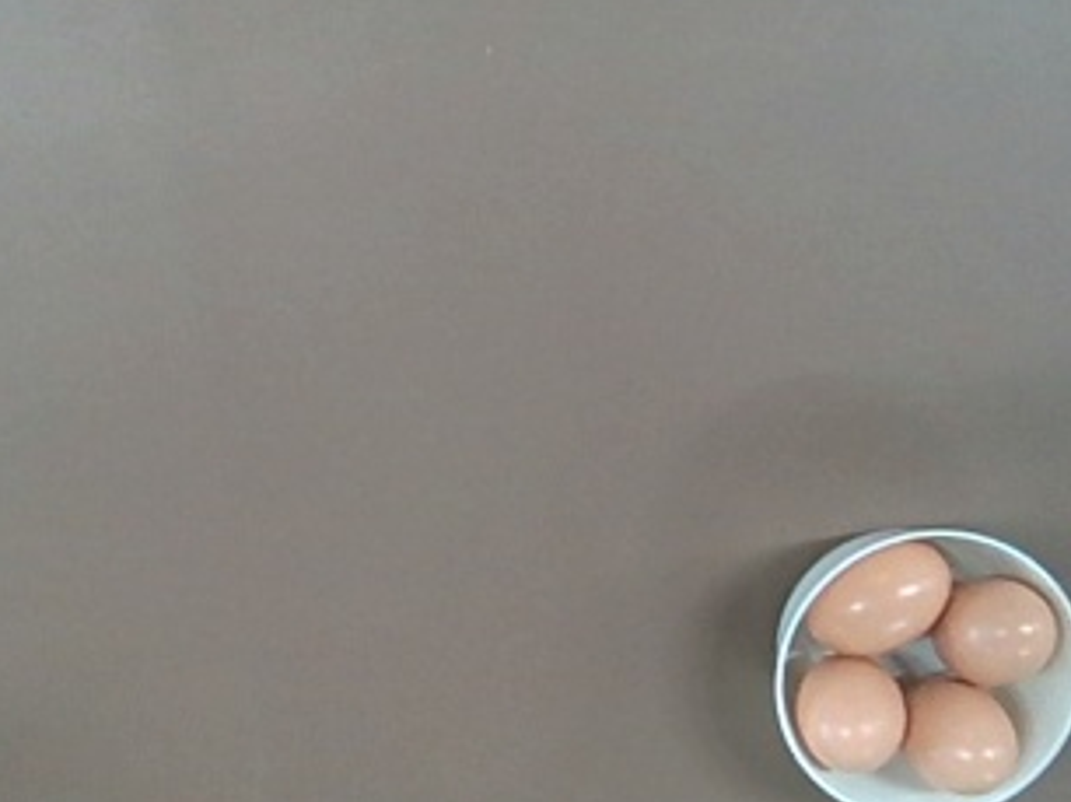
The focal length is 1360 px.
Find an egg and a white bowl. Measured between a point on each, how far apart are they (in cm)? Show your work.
Egg: at (880, 604), depth ≈ 52.0 cm
White bowl: at (1044, 702), depth ≈ 53.2 cm
Offset across the image ≈ 8.1 cm
Depth offset = 53.2 − 52.0 = 1.2 cm
Total distance = √(offset across the image² + depth offset²) = √(8.1² + 1.2²) = 8.2 cm
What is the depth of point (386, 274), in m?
0.54
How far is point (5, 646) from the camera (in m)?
0.57
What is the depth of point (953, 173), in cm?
52.7
